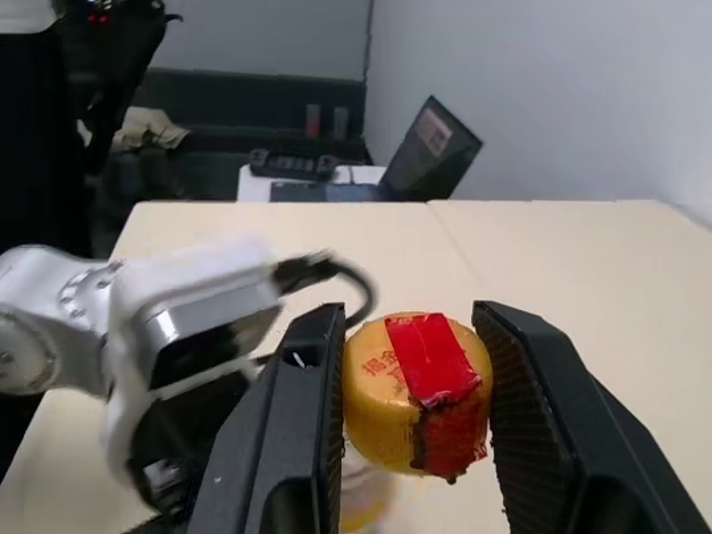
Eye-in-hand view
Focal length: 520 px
**I'd like to know the distance between the yellow cap @ [414, 391] and pixel [577, 497]. No need to be exact.**
3 centimeters.

**Depth estimate for pixel [248, 452], please.
1) 4 centimeters
2) 11 centimeters
3) 18 centimeters
4) 6 centimeters**
4

**Which sits in front relative to the camera, the yellow cap @ [414, 391] or pixel [56, 326]?
1) pixel [56, 326]
2) the yellow cap @ [414, 391]**
2

**how far away is pixel [458, 384] from the camera in this shot
1) 16 centimeters
2) 8 centimeters
3) 31 centimeters**
2

**What's the depth to pixel [653, 485]?
1) 27 centimeters
2) 6 centimeters
3) 13 centimeters**
2

**Guess how far pixel [577, 497] is from the lens.
1) 6 centimeters
2) 3 centimeters**
1

